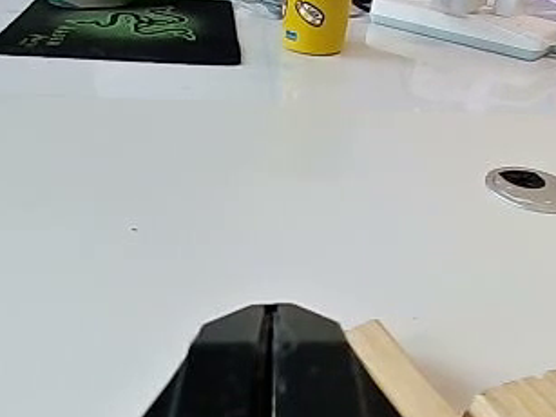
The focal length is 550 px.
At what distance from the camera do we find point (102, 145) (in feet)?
1.243

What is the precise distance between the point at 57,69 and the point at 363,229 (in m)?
0.341

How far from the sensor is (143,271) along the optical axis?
0.261 metres

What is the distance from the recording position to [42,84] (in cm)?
47.1

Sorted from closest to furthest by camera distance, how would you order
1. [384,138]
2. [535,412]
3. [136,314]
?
[535,412]
[136,314]
[384,138]

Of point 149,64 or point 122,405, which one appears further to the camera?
point 149,64

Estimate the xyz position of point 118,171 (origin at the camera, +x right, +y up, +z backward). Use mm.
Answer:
(-100, 23, -348)

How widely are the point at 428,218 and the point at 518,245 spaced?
51 millimetres

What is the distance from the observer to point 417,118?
46.6 cm

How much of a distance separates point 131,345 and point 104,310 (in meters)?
0.026

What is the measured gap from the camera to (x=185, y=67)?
540 mm

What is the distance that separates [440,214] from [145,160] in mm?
190

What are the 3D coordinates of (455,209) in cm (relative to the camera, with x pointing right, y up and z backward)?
(10.8, -0.1, -33.9)

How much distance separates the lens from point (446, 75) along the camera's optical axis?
1.917ft

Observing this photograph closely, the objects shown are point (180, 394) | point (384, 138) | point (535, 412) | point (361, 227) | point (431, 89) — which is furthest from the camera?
point (431, 89)

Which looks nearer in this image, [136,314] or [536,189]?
[136,314]

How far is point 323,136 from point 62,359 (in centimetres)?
26.8

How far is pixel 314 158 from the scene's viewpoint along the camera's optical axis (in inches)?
15.24

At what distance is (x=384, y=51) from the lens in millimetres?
646

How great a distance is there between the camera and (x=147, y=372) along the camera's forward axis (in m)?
0.205

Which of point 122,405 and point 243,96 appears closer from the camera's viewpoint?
point 122,405

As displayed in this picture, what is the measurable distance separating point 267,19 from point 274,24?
1.9 cm

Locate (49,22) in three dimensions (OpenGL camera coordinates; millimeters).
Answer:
(-251, 201, -633)
